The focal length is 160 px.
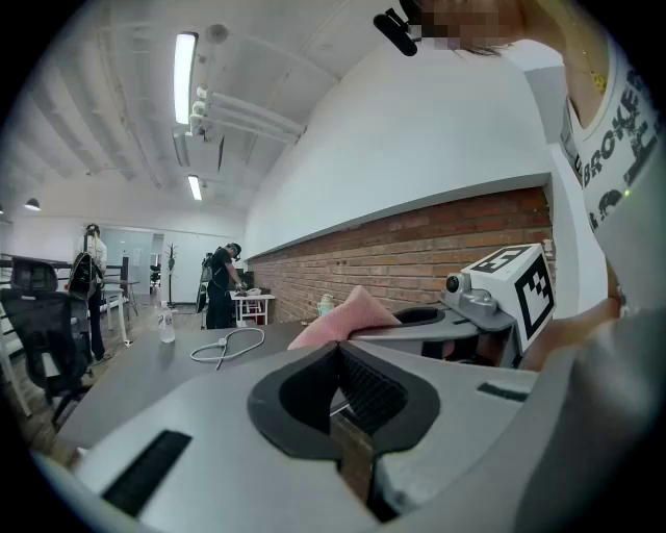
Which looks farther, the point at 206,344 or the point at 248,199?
the point at 248,199

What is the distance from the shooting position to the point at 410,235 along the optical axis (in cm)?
71.5

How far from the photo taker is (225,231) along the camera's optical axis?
434.7cm

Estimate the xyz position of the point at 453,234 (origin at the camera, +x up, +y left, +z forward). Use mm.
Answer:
(127, -500, 555)

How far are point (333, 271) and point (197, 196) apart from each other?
4.425 metres

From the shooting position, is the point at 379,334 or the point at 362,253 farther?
the point at 362,253

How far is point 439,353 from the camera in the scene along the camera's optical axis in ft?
0.298

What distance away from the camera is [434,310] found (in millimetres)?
140

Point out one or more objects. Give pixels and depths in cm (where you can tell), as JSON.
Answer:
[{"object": "dark worktop", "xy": [125, 379]}, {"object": "pink cloth", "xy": [342, 315], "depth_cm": 12.3}, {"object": "white cable", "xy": [227, 346]}, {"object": "bottle", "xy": [167, 323]}]

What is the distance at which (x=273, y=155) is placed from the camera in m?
2.446

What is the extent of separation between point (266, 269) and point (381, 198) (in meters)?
2.525

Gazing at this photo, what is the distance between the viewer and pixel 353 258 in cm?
103.5

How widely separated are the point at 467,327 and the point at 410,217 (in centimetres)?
73.7

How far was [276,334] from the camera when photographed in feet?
2.839

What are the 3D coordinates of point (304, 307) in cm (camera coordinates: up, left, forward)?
(-42.7, 28.6, 153.7)

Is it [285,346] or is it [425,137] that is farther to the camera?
[285,346]

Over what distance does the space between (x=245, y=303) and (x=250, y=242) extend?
1994mm

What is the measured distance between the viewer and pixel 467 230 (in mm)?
507
